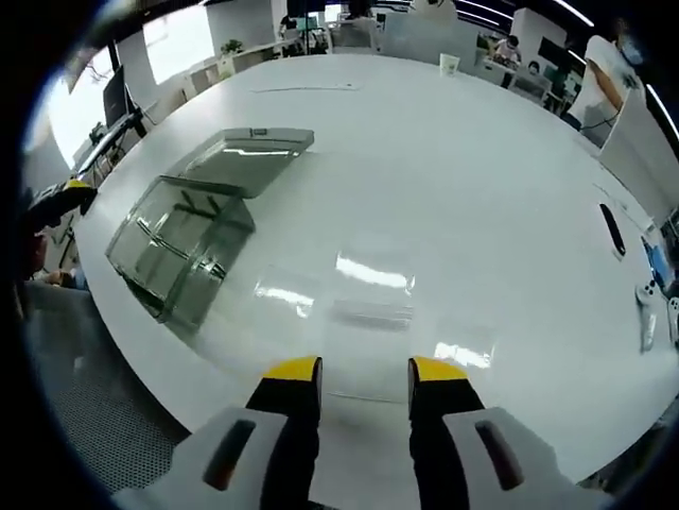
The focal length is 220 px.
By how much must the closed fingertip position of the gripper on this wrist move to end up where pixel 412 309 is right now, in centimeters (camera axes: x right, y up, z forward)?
(2.8, 1.9, 2.4)

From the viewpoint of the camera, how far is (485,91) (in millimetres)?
485

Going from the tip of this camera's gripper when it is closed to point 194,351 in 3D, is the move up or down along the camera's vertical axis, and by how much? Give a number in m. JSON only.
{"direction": "down", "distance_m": 0.018}

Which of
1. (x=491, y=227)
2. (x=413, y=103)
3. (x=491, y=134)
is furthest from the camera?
(x=413, y=103)

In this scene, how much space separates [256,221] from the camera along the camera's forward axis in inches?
7.60

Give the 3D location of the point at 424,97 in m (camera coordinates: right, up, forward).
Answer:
(0.144, 0.340, 0.370)

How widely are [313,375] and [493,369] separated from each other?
0.423 ft

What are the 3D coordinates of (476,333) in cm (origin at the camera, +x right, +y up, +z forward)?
(8.8, -5.5, 14.1)

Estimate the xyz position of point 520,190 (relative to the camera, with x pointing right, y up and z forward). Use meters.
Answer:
(0.210, 0.086, 0.223)

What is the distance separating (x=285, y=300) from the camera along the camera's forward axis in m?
0.155

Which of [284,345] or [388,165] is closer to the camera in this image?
[284,345]

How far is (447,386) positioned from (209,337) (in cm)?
16.3

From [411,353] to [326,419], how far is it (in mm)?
71

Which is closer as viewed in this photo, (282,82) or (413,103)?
(413,103)

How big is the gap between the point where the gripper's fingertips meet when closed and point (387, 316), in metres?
0.028

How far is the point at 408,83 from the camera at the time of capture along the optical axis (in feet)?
1.394

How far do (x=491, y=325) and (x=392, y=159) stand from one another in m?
0.199

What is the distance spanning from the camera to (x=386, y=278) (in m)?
0.164

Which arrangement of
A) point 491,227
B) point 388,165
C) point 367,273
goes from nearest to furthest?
point 367,273, point 491,227, point 388,165

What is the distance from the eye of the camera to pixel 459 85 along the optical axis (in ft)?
1.564

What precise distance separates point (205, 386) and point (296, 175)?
218mm

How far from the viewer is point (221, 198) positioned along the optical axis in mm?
170

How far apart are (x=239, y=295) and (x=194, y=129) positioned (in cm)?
45.6

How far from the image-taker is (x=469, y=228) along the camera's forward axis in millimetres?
188

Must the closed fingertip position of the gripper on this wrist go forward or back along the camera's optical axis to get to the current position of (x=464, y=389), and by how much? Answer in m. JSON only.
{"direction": "back", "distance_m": 0.059}

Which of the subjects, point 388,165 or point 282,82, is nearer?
point 388,165

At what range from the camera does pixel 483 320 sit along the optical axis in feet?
0.477
